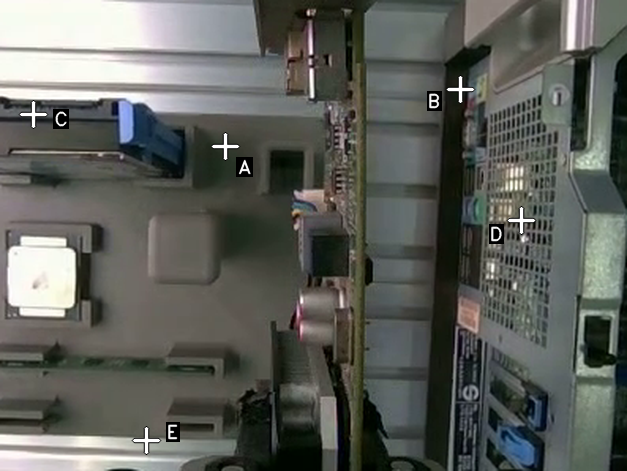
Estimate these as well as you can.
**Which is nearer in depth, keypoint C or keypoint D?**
Keypoint C

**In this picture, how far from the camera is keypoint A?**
39.2 centimetres

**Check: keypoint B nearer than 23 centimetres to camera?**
No

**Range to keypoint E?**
40.3 centimetres

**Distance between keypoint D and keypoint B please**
11.9 centimetres

